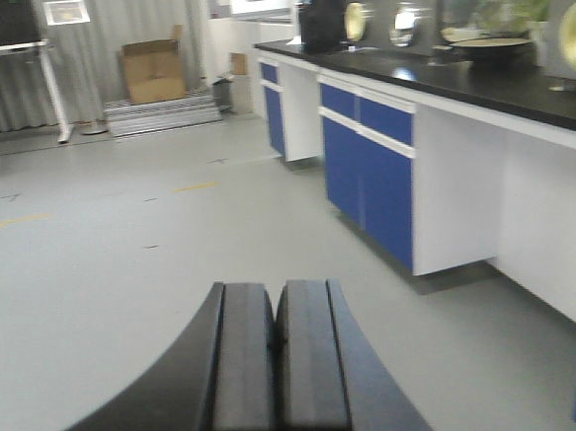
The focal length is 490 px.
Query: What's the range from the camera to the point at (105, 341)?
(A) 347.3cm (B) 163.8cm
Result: (B) 163.8cm
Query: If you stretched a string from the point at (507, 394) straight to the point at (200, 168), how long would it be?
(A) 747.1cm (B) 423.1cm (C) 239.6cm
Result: (C) 239.6cm
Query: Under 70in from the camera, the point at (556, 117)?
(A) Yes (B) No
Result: (A) Yes
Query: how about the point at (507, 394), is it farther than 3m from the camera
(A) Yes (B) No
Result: (B) No
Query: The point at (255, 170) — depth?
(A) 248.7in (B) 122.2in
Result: (B) 122.2in
